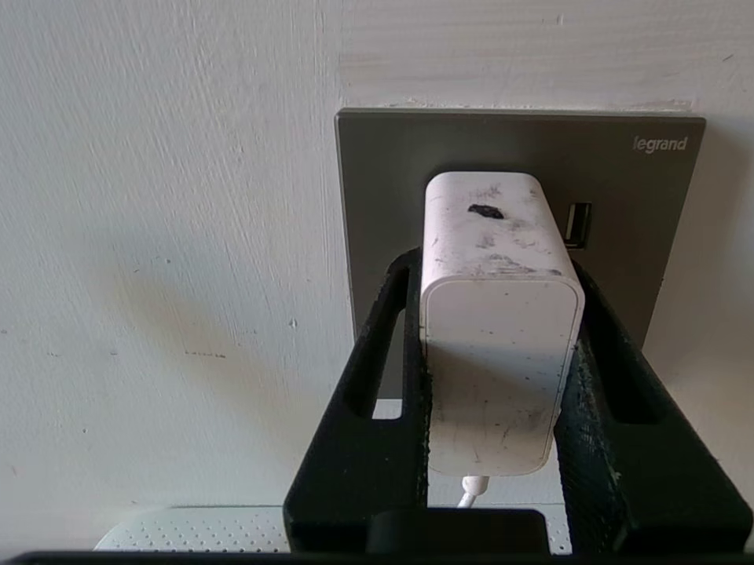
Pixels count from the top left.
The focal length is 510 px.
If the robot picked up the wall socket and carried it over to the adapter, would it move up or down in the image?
Down

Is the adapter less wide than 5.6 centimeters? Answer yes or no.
Yes

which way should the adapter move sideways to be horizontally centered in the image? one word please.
Left

